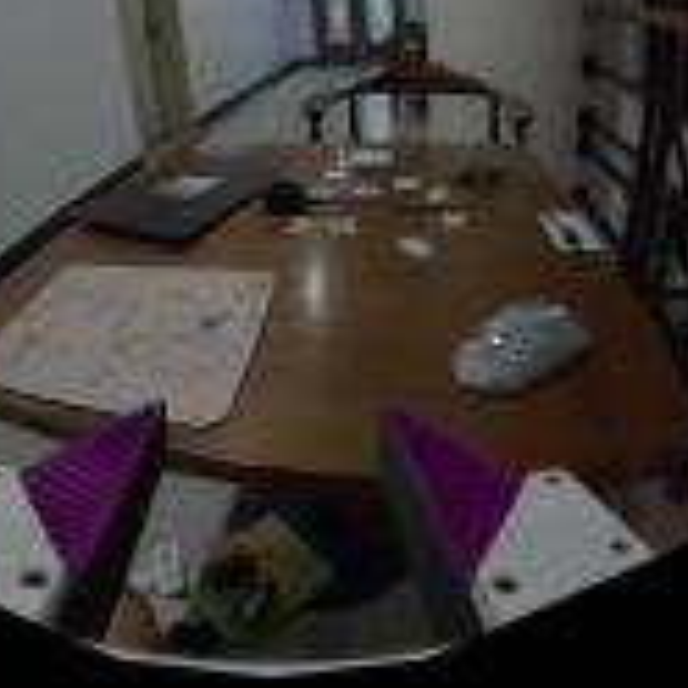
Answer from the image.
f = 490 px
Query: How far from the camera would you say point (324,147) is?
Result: About 85.7 cm
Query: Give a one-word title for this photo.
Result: Tabletop
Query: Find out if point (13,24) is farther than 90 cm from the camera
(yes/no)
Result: Yes
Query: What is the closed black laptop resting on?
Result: The wooden table
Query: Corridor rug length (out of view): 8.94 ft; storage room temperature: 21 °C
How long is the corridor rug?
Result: 8.94 ft
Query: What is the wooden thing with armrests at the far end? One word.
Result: Chair
